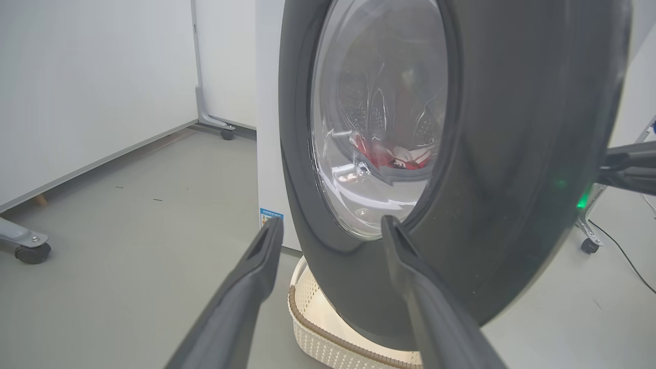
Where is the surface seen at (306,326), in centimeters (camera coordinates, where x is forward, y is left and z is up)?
(38.9, 3.6, -20.1)

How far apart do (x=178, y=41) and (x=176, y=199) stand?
647mm

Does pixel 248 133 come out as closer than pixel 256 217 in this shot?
No

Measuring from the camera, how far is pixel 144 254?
0.623 metres

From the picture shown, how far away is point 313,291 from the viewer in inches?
22.33

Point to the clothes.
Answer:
[389, 154]

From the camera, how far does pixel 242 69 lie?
42.32 inches

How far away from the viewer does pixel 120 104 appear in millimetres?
820

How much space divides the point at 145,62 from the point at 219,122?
413 mm

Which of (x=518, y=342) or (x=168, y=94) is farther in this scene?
(x=168, y=94)

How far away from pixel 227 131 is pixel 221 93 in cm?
17.9

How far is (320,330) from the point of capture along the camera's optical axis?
38.3 cm

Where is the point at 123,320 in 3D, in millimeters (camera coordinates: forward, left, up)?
(485, 414, -246)

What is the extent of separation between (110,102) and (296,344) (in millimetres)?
932

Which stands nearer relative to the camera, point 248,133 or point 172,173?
point 172,173

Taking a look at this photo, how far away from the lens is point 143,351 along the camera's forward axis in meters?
0.446

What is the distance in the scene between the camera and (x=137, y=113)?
88.9cm

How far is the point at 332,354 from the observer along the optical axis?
16.41 inches
